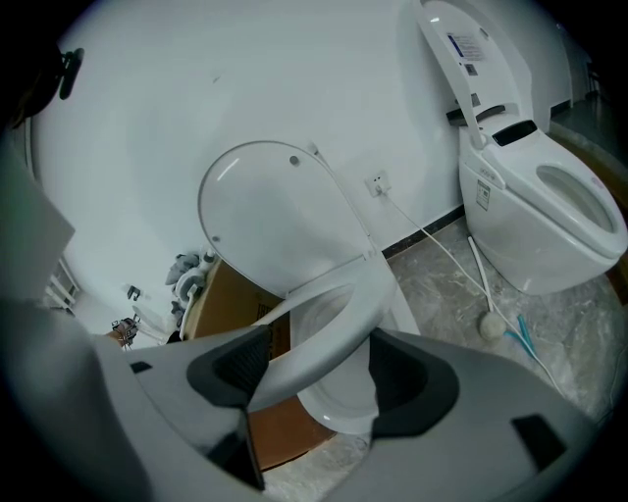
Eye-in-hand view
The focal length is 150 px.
camera-to-point 413,210 distance (cm): 60
sensor-to-point 254,279 distance (cm): 44
point 227,189 camera distance (cm): 27
more distant: point 275,195 or point 296,132: point 296,132
